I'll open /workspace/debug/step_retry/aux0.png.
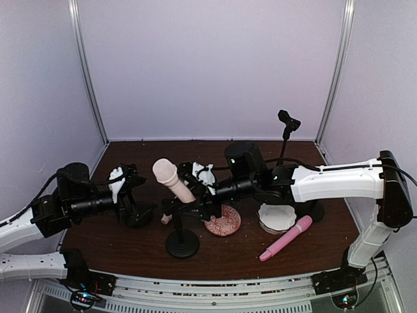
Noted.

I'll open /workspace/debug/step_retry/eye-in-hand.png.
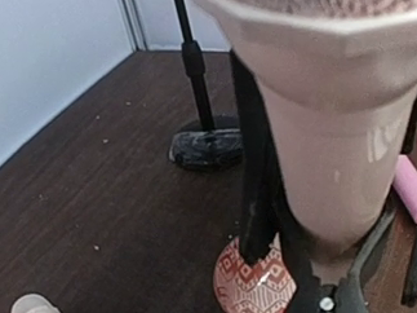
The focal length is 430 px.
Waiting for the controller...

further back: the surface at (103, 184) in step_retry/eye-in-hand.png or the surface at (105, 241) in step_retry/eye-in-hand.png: surface at (103, 184) in step_retry/eye-in-hand.png
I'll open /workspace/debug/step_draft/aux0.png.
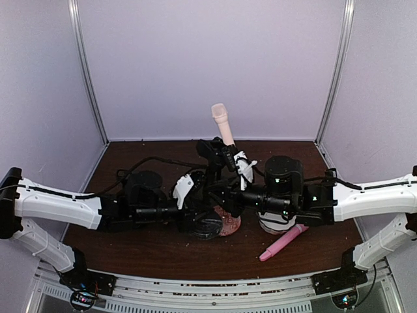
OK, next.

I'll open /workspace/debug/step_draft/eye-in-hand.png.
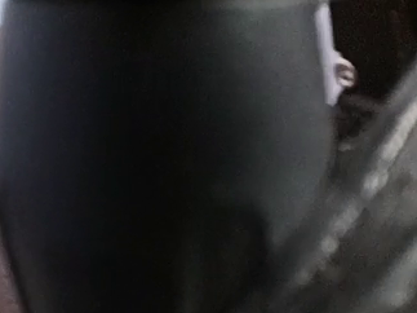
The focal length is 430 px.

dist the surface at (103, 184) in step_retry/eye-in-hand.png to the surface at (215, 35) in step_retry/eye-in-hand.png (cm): 49
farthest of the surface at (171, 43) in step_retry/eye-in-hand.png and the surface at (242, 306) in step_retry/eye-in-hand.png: surface at (171, 43) in step_retry/eye-in-hand.png
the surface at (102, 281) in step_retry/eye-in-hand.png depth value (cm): 43
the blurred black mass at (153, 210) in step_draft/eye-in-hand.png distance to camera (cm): 4
